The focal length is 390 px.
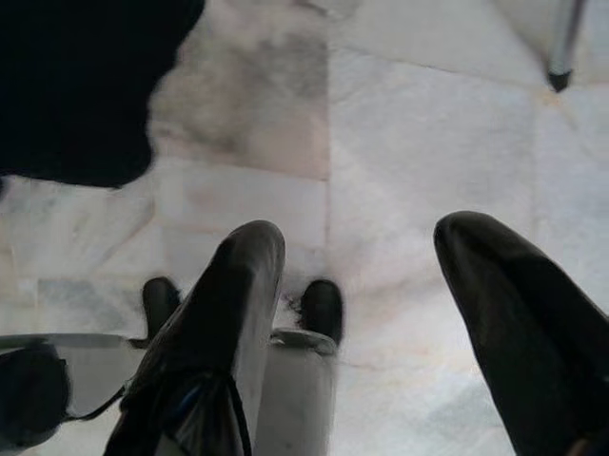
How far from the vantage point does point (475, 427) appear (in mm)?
602

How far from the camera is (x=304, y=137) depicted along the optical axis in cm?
63.6

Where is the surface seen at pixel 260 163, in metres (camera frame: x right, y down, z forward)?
(-0.077, -0.096, 0.644)

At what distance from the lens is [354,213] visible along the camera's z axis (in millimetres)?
625

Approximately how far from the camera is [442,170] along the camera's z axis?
61.3 cm

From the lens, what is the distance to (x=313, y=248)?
0.632m

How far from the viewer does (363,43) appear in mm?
628

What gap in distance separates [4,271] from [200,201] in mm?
400

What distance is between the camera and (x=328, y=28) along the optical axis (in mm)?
634

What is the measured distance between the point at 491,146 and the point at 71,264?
0.745m

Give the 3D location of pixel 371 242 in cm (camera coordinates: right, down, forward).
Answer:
(10.6, 3.5, 62.2)

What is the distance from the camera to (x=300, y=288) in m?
0.634

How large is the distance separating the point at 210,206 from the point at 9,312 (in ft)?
1.423

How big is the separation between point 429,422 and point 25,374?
21.80 inches

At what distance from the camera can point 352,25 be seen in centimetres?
63.0

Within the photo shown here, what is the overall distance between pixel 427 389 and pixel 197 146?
551mm

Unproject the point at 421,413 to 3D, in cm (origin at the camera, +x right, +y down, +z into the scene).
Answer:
(18.4, 30.9, 61.1)

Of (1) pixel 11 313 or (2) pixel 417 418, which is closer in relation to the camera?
(2) pixel 417 418

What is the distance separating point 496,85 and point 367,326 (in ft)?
1.422

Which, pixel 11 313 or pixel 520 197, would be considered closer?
pixel 520 197
